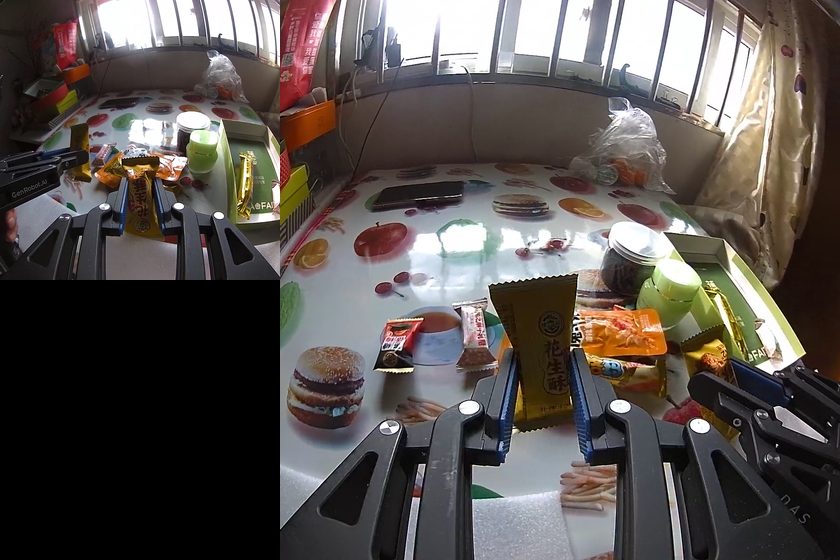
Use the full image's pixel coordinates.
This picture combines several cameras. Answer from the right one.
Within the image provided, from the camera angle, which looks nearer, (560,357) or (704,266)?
(560,357)

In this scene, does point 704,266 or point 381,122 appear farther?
point 381,122

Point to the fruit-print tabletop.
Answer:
(465,241)

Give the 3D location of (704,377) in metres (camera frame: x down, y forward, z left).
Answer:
(0.051, 0.120, -0.078)

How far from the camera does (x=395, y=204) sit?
0.372 meters

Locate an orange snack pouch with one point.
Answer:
(623, 334)

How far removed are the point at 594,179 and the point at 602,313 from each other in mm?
405

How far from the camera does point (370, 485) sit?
0.120 ft

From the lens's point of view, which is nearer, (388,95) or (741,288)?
(741,288)

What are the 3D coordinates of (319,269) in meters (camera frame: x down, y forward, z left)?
(-0.018, 0.239, 0.313)

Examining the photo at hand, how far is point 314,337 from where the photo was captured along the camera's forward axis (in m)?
0.177

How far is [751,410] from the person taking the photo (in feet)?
0.309

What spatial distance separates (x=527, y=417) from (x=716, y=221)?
76.2 centimetres

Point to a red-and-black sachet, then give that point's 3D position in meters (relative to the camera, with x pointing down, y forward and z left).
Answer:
[398,345], at (0.053, 0.185, 0.133)

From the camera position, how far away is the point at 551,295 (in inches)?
4.52

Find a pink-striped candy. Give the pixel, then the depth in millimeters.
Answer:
(474, 334), 208 millimeters

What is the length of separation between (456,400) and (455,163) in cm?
56.5

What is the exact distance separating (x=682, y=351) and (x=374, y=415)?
22.4cm

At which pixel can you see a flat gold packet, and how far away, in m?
(539, 345), 0.114 m

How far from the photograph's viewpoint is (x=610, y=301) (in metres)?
0.291

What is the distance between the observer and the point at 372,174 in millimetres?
459

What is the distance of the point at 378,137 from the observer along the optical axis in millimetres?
445
